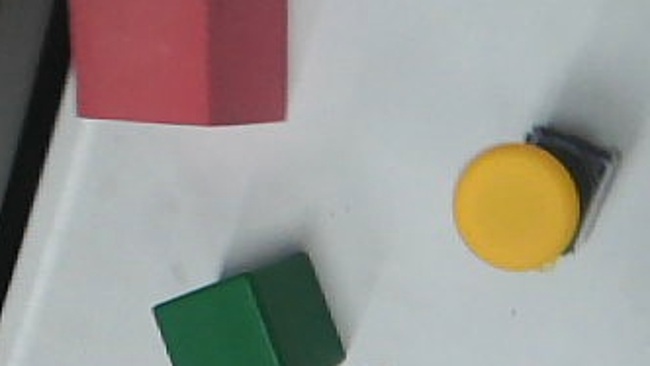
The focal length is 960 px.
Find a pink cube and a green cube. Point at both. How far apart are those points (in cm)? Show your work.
Pink cube: pixel (183, 32), depth: about 33.9 cm
Green cube: pixel (247, 335), depth: about 35.9 cm
Gap in the image plane: about 11.1 cm
Depth gap = 35.9 - 33.9 = 2.0 cm
Straight-line distance = sqrt(gap in the image plane^2 + depth gap^2) = sqrt(11.1^2 + 2.0^2) = 11.3 cm
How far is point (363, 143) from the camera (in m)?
0.383
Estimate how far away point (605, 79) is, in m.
0.335
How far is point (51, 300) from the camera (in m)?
0.468
